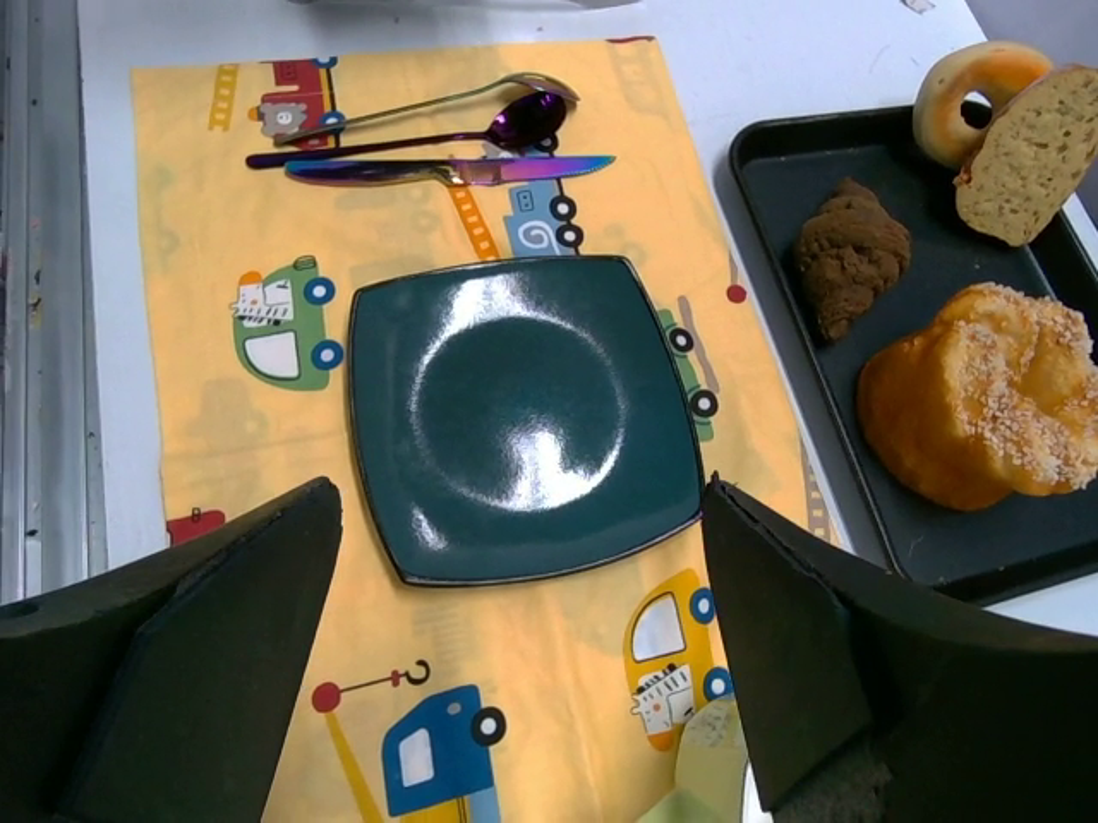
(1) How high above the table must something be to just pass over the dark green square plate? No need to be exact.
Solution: Its top is 3cm up.
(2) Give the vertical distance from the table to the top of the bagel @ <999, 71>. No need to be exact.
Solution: Its top is 8cm up.
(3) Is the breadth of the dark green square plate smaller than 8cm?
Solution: no
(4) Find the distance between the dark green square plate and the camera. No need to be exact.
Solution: Estimated at 38cm.
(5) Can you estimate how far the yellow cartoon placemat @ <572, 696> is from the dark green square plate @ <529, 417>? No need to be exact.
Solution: 15cm or so.
